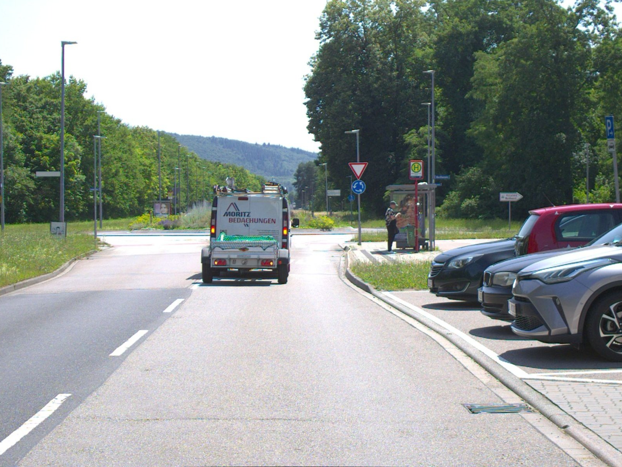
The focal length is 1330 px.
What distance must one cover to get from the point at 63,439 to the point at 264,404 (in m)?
2.17

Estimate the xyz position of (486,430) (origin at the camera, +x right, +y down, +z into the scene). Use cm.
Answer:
(125, 140, 957)

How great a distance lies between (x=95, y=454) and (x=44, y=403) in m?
2.43

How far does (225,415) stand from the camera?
1006 cm

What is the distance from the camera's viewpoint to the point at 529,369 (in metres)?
12.6

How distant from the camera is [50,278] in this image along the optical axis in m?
31.5

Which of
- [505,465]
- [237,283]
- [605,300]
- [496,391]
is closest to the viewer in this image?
[505,465]

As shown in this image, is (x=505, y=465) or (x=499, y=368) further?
(x=499, y=368)

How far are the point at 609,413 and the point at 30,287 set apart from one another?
19903mm

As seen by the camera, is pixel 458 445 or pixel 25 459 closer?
pixel 25 459

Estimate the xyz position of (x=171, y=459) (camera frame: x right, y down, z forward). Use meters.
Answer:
(-0.86, 1.39, 8.24)

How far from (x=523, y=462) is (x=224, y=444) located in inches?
79.5

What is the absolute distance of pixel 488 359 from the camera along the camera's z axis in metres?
13.6

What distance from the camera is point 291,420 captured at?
32.5ft

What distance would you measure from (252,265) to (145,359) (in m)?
13.0

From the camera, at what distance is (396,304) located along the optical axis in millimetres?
21868

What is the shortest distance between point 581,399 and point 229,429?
300 cm

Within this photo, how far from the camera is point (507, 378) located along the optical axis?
39.7ft

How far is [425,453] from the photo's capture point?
28.0 feet

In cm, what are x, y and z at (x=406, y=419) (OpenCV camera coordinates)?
(72, 139, 1008)

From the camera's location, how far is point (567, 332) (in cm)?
1253

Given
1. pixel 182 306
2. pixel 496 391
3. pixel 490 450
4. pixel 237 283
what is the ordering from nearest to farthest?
pixel 490 450 → pixel 496 391 → pixel 182 306 → pixel 237 283

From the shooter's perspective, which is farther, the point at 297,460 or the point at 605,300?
the point at 605,300
